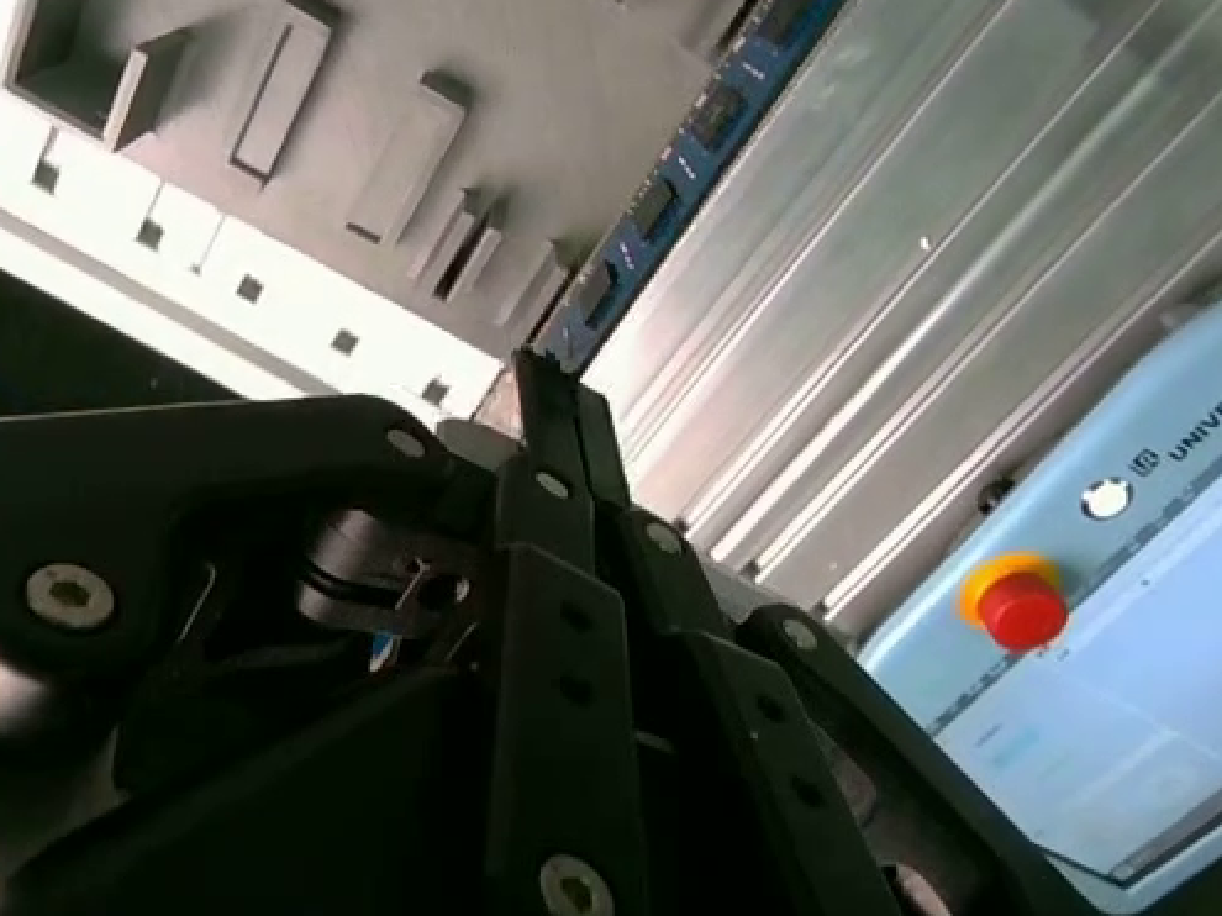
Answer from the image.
For the red button at pixel (1020, 606), the width is 30 millimetres.
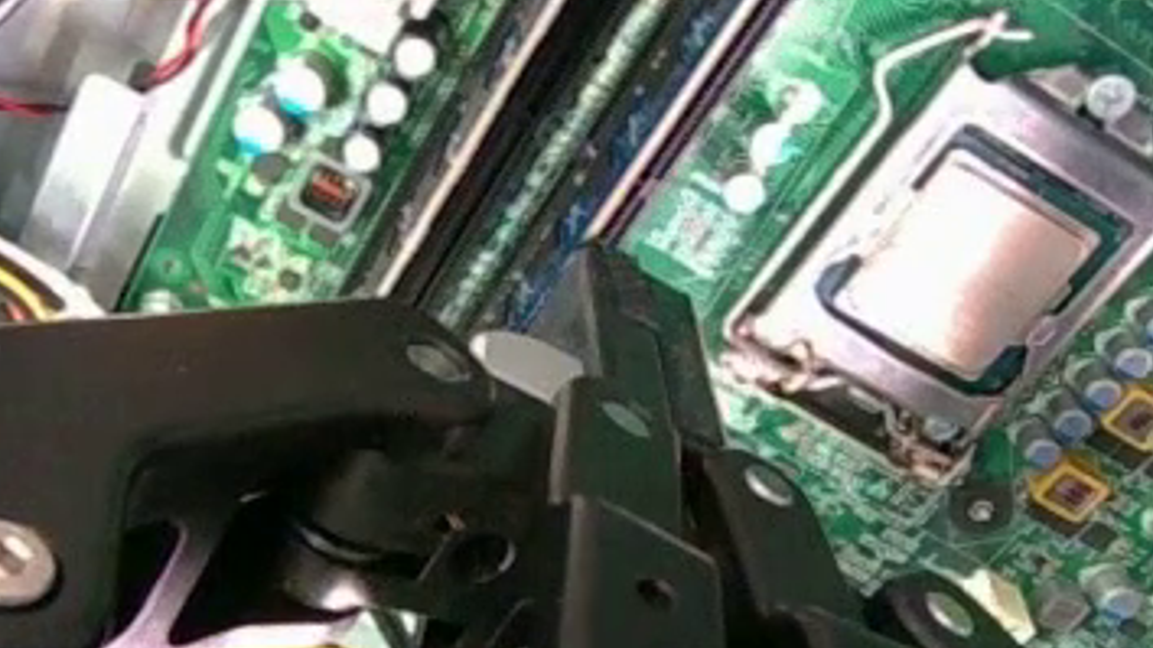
For the processor socket at pixel (959, 252), the width is 65 millimetres.
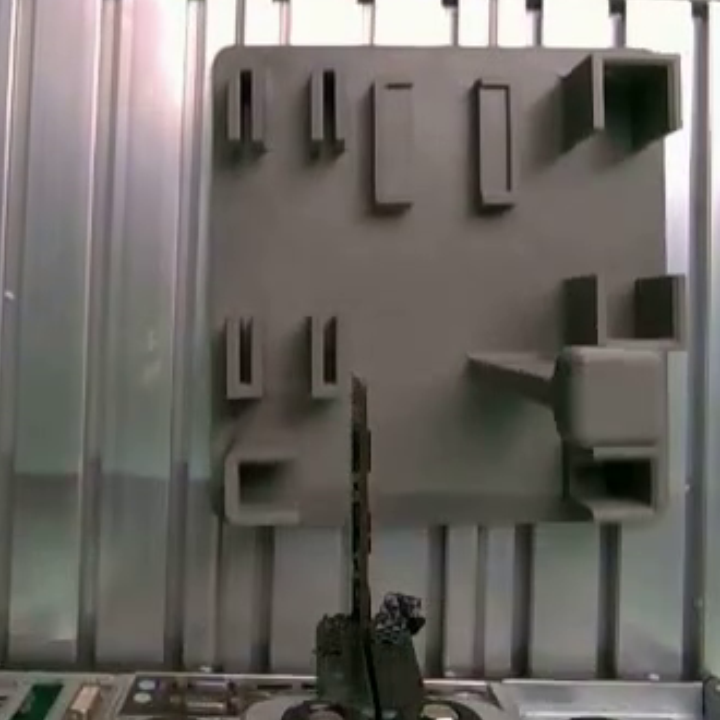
For the grey holder plate at pixel (437, 217), the width is 202 millimetres.
